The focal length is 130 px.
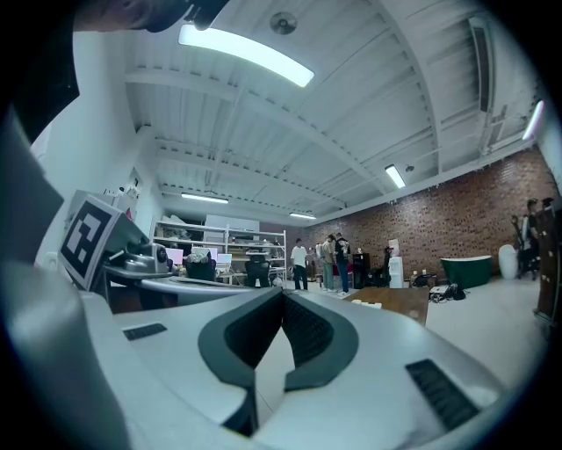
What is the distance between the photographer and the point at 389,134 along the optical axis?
1.547m

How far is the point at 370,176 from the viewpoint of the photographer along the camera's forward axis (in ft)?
8.464

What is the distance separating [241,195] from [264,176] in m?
1.226

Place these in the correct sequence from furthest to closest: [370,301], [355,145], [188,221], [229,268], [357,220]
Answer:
[188,221], [357,220], [229,268], [355,145], [370,301]

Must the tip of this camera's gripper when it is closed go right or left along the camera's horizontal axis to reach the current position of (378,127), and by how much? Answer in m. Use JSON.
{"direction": "right", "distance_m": 1.456}

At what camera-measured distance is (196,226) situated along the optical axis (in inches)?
121.55

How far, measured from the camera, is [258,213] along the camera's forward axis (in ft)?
14.959

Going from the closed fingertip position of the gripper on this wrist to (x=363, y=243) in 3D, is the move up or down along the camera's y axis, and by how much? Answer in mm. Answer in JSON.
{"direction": "down", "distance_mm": 555}

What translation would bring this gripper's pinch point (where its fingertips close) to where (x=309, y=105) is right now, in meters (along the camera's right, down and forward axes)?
(0.338, -1.509, 1.185)

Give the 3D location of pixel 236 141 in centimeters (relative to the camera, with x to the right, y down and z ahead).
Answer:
(-72.3, -128.7, 183.8)

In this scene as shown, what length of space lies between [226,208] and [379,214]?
15.190ft

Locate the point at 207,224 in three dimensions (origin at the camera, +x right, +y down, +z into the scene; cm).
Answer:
(-285.8, 3.8, 467.3)

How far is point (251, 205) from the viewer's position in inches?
161.63

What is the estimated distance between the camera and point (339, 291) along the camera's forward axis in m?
2.927

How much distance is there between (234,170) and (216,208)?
6.427ft

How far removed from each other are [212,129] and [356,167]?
2570 millimetres

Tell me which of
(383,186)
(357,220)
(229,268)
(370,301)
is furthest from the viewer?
(357,220)

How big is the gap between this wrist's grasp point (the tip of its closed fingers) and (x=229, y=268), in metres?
2.847

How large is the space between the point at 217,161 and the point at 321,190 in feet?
8.608

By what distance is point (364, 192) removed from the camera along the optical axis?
351.6 cm

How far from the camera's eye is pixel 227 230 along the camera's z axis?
336.3cm

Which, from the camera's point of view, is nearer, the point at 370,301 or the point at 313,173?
the point at 370,301

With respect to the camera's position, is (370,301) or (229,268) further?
(229,268)

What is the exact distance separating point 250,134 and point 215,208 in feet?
9.311

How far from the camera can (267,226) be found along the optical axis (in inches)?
213.17

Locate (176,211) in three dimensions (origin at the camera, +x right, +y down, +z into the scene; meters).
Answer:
(-3.484, -0.399, 3.653)

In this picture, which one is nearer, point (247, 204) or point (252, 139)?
point (252, 139)
